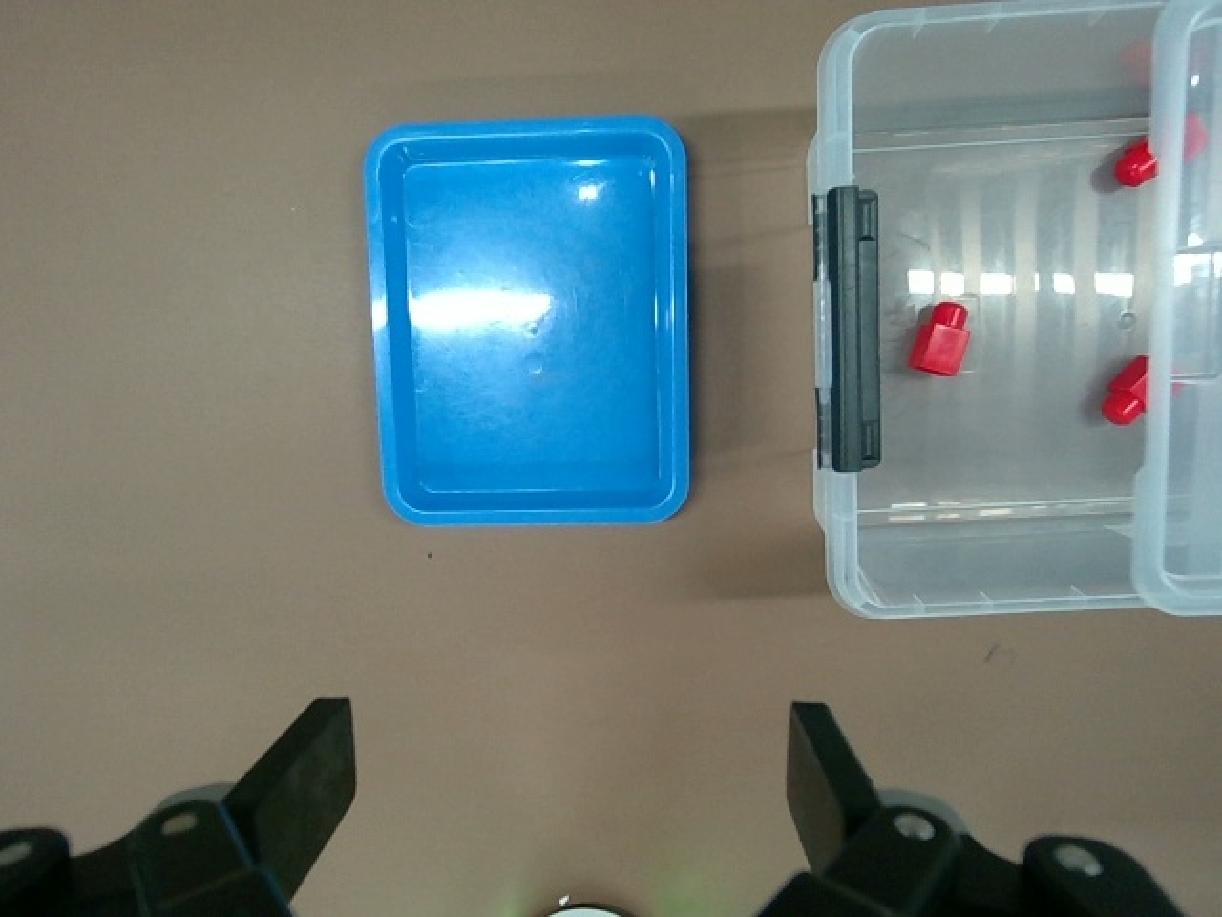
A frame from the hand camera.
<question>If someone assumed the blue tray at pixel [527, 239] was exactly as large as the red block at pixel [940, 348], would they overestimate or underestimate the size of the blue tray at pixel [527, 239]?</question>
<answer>underestimate</answer>
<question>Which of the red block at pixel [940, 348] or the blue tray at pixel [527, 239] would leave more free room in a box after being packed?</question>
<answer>the red block</answer>
